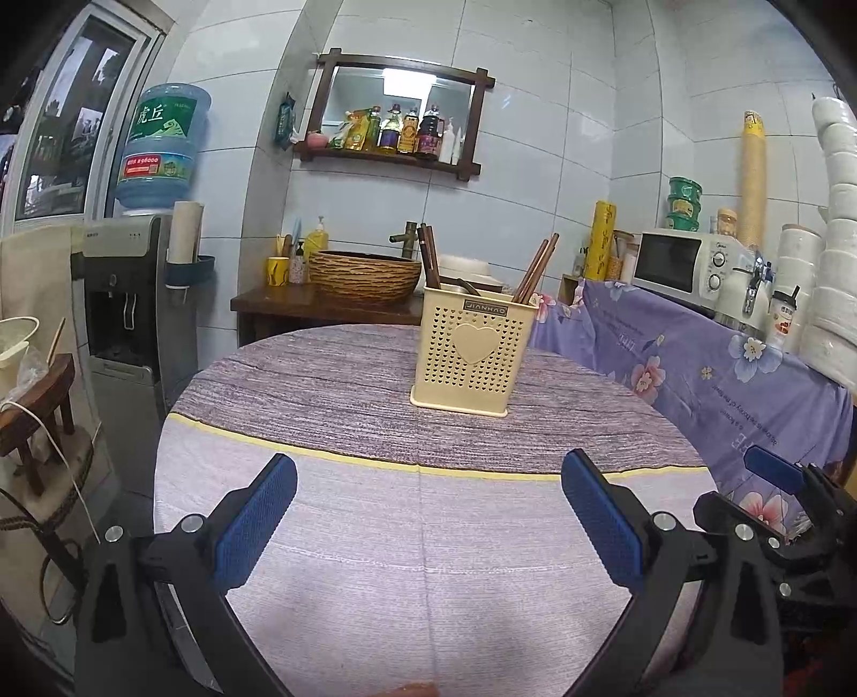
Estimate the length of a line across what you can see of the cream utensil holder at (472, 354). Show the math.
Actual size ~ 12.9 cm
Edge pixels: (420, 344), (522, 358)
Size in pixels = sqrt((522 - 420)**2 + (358 - 344)**2) = 103 px
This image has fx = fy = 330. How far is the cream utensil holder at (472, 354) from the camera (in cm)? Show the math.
Distance from the camera = focal length * actual size / size in pixels = 330 * 12.9 / 103 = 41.3 cm
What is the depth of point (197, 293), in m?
0.872
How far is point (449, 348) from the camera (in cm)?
40.0
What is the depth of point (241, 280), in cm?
90.9
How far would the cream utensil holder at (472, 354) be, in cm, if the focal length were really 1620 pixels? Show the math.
Distance from the camera = focal length * actual size / size in pixels = 1620 * 12.9 / 103 = 202.9 cm
